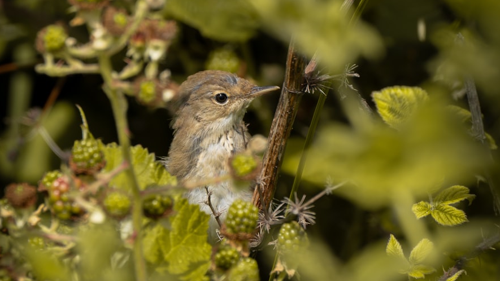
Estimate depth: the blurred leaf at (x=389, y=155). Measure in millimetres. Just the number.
260

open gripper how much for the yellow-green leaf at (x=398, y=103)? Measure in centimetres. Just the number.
1.8

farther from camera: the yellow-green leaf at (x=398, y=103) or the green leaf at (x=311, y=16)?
yellow-green leaf

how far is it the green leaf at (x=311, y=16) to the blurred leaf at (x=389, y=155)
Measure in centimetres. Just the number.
4.5

